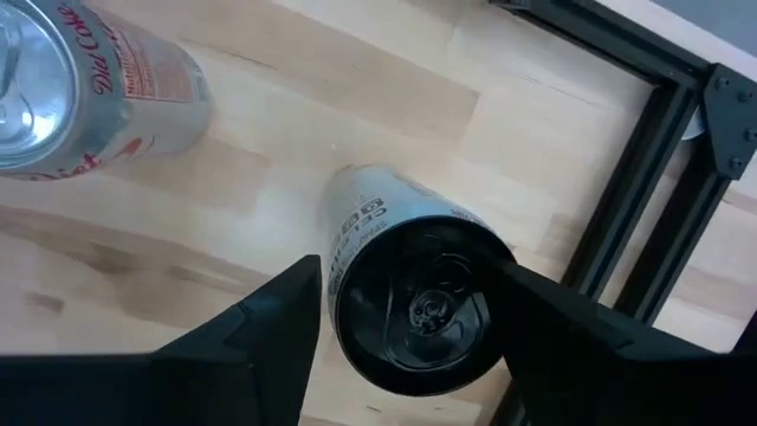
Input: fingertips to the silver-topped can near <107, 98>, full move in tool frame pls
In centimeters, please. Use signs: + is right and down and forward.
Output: [-9.8, -4.6, +3.2]
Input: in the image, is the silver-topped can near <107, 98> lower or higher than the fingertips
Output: higher
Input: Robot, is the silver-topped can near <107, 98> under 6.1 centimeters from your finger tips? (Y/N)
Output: N
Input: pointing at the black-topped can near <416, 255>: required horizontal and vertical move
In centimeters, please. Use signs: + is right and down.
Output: [+0.0, -0.8]
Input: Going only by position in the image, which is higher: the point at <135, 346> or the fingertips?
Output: the fingertips
